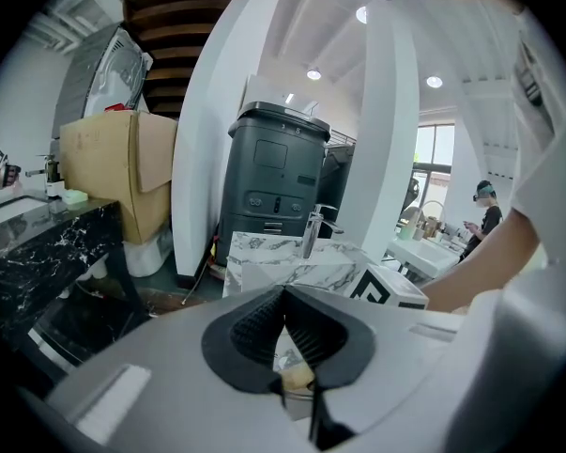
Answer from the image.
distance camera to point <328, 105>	334.4 cm
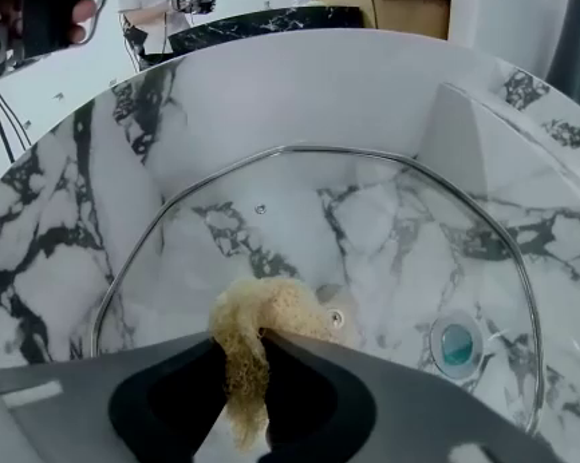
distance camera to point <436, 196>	21.6 cm
